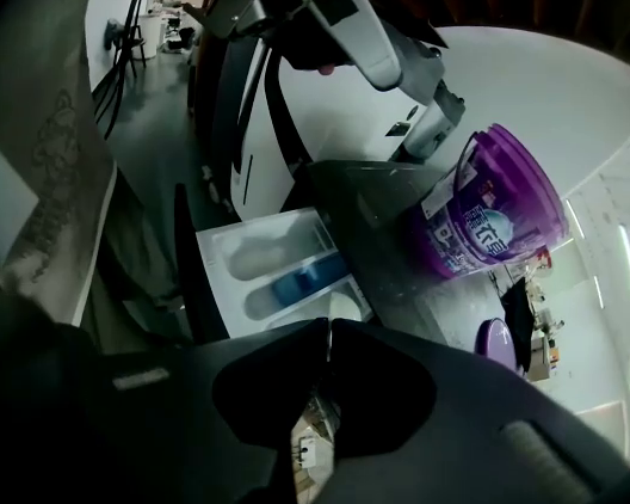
whether the bucket at [495, 211] is farther from the viewer than point [463, 308]
Write 1 for yes and 0 for no.
=> 0
I'm trying to tell which is farther from the camera, point [325, 83] or the drawer at [284, 270].
=> point [325, 83]
What's the as-the-crow-flies distance from the drawer at [284, 270] to the bucket at [495, 211], in centimetres? Digits only.
=> 23.1
